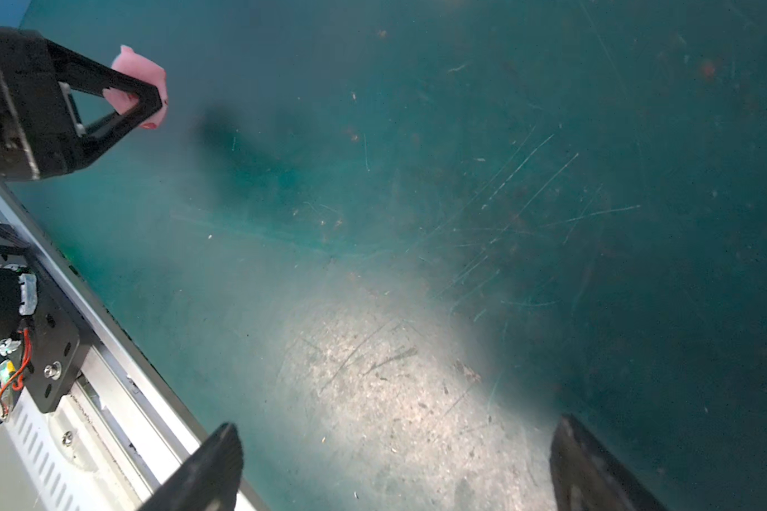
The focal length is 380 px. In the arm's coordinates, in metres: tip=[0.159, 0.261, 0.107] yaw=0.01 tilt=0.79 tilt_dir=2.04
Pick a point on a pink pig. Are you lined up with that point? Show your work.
Pink pig: at (135, 66)
Spot straight below the gripper: (463, 387)
Gap right in the image ≈ -0.195 m
Gap up in the image ≈ 0.184 m
Image right, in the arm's axes = (cos(yaw), sin(yaw)) = (cos(0.01), sin(0.01)) = (1.000, 0.010)
Image up, in the arm's axes = (-sin(yaw), cos(yaw)) = (-0.010, 1.000)
Move = gap right * image right + gap up * image up = -0.195 * (1.000, 0.010) + 0.184 * (-0.010, 1.000) = (-0.197, 0.182) m
New position = tip + move = (0.159, 0.261) + (-0.197, 0.182) = (-0.038, 0.443) m
Distance to move = sqrt((-0.197)^2 + 0.182^2) = 0.268 m
Lined up (within 0.02 m)? 0.268 >= 0.02, so no
